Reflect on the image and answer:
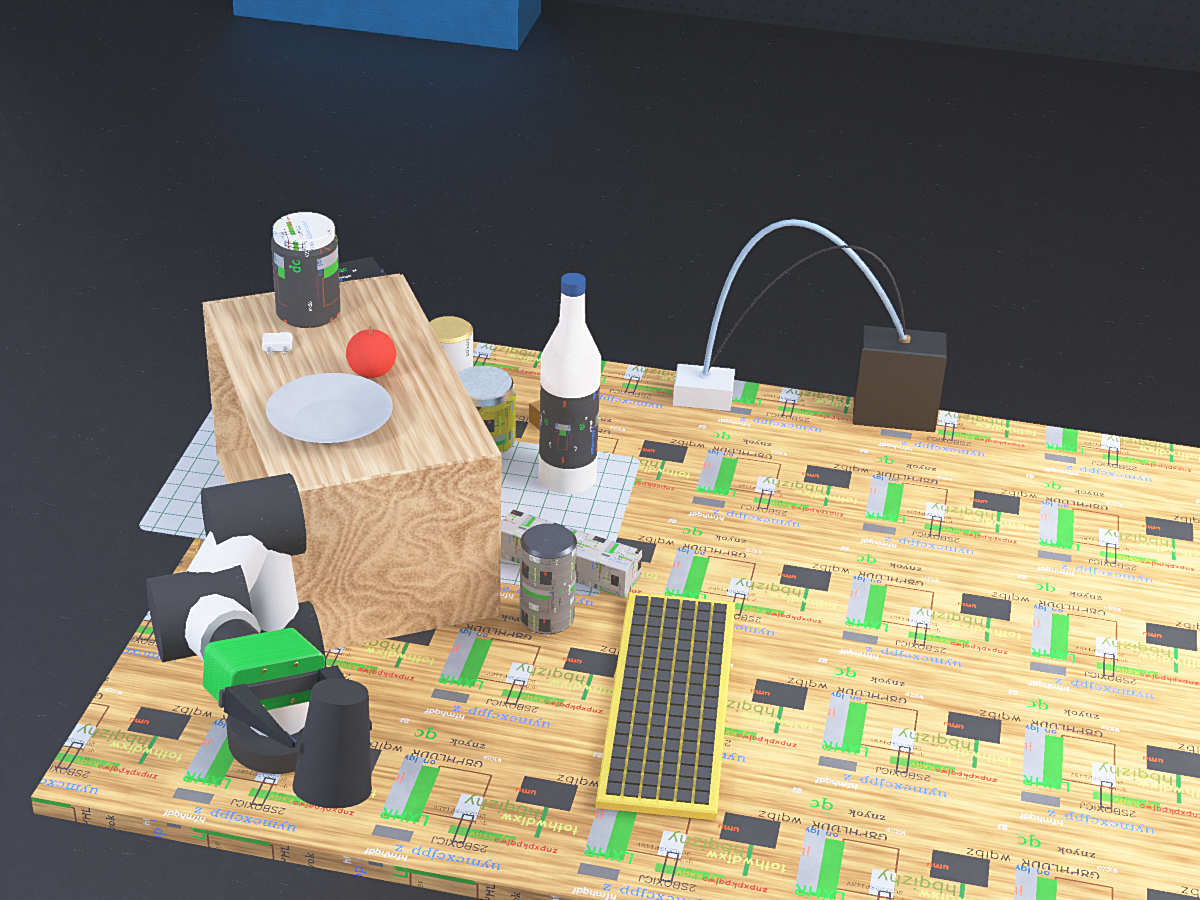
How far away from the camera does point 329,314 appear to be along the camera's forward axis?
251.8 cm

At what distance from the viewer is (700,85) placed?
17.404 feet

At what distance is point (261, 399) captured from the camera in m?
2.388

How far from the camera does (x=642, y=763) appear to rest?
2222 mm

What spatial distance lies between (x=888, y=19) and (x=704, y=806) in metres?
3.801

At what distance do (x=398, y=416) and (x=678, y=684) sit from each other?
1.471 ft

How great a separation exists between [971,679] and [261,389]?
90.1 cm

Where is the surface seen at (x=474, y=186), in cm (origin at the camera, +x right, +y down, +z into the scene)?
(-29.6, -62.1, 480.2)

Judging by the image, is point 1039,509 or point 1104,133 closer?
point 1039,509

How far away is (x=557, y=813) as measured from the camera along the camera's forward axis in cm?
217.9

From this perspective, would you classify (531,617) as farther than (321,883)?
No

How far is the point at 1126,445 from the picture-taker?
2790mm

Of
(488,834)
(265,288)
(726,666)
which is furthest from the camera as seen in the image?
(265,288)

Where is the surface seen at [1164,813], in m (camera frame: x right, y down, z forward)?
(0.613, 0.395, 2.210)

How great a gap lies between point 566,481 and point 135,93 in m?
2.911

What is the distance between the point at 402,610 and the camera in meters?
2.388

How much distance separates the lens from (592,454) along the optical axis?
2636 mm
